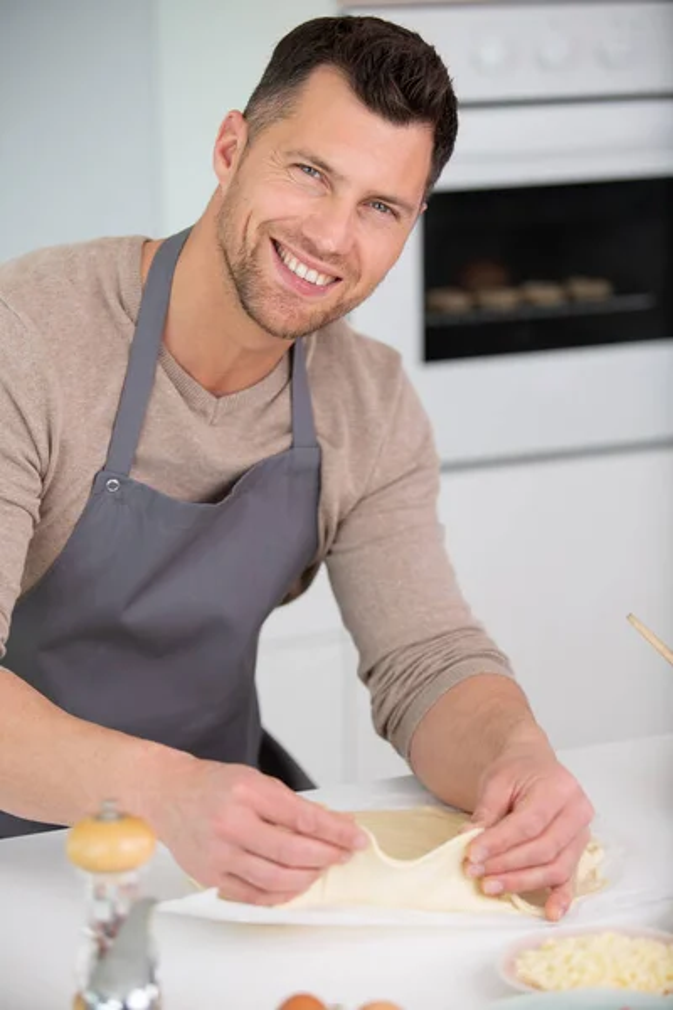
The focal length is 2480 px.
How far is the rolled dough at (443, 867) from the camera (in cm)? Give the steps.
Edge pixels: (325, 873), (603, 881)
Actual size ≈ 17.5 cm
Apparent size = √((603 − 325)² + (881 − 873)²) = 278 px
Depth = focal length × actual size ÷ apparent size = 2480 × 17.5 ÷ 278 = 156.1 cm
